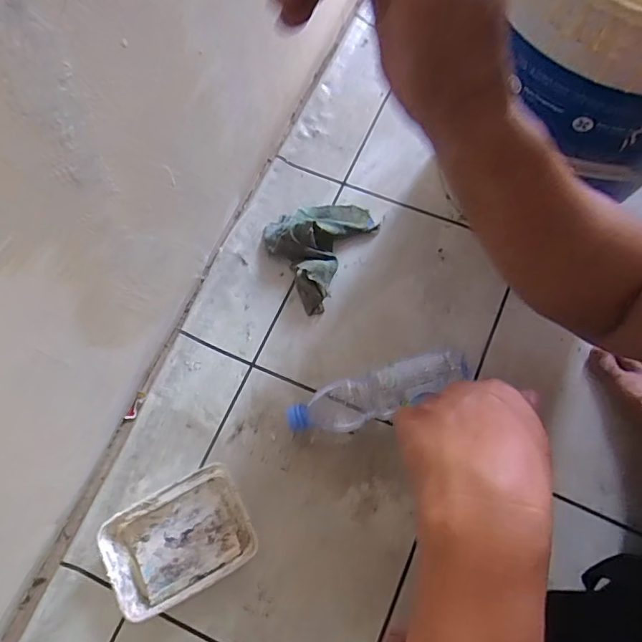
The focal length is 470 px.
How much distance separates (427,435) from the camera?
10.37 inches

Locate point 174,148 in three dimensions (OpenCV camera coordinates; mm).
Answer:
(-161, -189, 512)

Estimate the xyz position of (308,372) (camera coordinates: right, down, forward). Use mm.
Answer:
(-18, 72, 651)

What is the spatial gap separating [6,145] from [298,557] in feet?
1.73

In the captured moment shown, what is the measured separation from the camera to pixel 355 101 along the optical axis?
0.78 meters

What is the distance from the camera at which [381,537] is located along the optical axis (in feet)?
1.92

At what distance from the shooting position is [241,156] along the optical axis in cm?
67.2

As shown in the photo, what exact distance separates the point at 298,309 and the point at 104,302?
267mm

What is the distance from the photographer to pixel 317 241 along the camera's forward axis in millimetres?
682

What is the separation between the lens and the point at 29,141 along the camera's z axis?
341mm

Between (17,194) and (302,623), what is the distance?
0.54m

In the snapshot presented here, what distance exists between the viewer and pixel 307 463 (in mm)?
615

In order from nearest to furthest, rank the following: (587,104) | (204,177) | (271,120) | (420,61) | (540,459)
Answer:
(420,61), (540,459), (587,104), (204,177), (271,120)

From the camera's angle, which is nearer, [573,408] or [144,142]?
[144,142]

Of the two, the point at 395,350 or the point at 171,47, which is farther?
the point at 395,350

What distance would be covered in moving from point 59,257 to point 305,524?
0.42 metres

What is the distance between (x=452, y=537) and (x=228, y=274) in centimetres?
54.9

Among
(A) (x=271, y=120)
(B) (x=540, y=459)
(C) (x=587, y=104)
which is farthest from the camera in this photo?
(A) (x=271, y=120)

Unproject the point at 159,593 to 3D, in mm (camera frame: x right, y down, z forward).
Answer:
(-192, 325, 555)

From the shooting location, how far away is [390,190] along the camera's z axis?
2.446 feet

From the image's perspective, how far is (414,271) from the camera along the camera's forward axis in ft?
2.23

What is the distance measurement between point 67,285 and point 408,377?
392 millimetres
